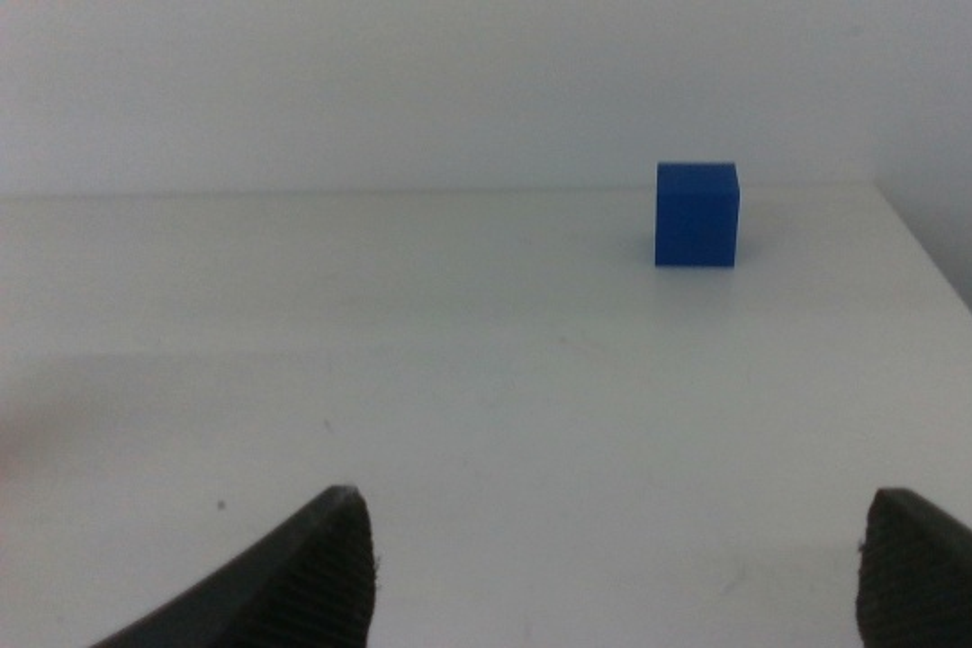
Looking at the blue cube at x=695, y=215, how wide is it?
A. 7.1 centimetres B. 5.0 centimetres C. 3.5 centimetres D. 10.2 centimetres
B.
